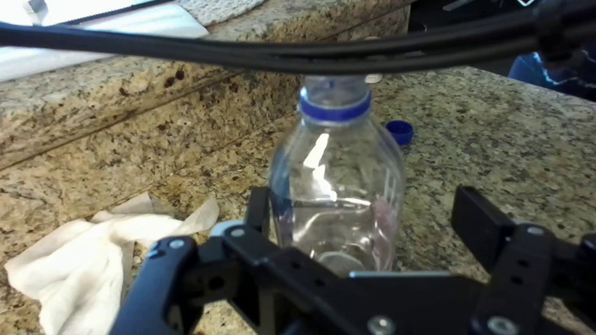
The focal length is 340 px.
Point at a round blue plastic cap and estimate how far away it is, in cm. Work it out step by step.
Location: (400, 128)
Edges: (394, 120), (410, 141)
Apparent size = sqrt((410 - 394)**2 + (141 - 120)**2) = 26 px
Physical size ~ 3.1 cm
Distance = focal length * physical size / apparent size = 340 * 3.1 / 26 = 40.5 cm
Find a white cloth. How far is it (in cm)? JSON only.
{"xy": [67, 272], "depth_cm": 26.4}
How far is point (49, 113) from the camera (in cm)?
25.0
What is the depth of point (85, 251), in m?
0.27
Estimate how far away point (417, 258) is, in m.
0.28
